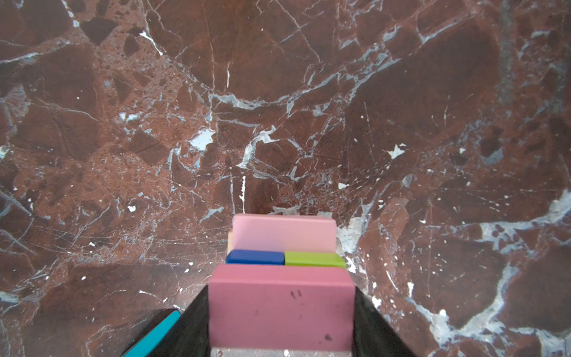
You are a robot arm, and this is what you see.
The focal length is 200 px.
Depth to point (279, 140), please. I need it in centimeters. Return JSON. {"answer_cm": 16.5}
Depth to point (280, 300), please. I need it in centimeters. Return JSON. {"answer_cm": 8.3}
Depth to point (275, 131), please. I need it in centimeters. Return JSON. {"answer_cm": 16.5}
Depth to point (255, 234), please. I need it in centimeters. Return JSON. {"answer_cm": 11.7}
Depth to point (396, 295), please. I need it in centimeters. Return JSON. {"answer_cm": 15.6}
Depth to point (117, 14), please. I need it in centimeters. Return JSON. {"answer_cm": 17.4}
